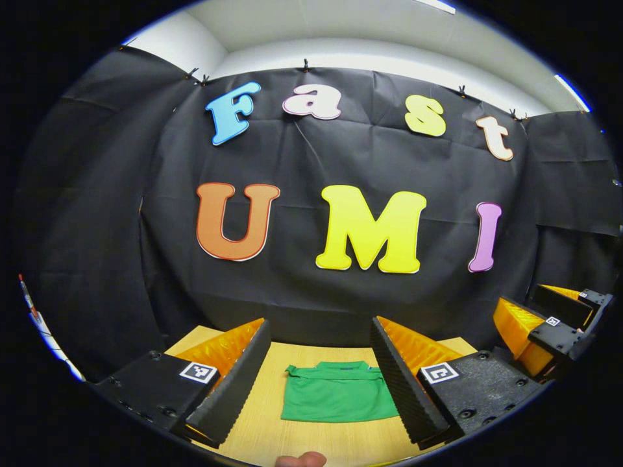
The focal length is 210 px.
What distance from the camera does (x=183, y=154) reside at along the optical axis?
24.63 inches

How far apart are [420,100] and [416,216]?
59.9 cm

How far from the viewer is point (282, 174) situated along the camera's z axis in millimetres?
654

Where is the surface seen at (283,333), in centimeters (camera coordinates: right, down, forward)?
(-10.3, 38.6, 63.4)

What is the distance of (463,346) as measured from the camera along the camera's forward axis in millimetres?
528

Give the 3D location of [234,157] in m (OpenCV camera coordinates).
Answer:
(-0.277, -0.304, 0.660)

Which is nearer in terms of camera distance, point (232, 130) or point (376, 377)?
point (376, 377)

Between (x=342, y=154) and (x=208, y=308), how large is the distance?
2.499 feet

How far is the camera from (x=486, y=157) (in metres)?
0.58

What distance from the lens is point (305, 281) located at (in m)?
0.62

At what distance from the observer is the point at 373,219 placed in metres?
0.62

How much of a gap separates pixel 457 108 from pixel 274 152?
0.87 metres

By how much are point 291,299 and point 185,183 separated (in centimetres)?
59.5

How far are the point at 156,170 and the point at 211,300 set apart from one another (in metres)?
0.60

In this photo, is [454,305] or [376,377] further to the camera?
[454,305]

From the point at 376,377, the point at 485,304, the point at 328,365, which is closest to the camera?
the point at 376,377

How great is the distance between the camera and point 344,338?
2.057 ft

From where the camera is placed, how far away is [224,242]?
645mm

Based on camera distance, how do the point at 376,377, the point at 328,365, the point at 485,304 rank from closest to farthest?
1. the point at 376,377
2. the point at 328,365
3. the point at 485,304

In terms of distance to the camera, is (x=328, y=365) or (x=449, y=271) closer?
(x=328, y=365)

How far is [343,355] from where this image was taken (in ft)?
1.90

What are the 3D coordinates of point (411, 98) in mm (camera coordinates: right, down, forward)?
(401, -651, 622)

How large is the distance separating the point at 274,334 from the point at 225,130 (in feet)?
2.85
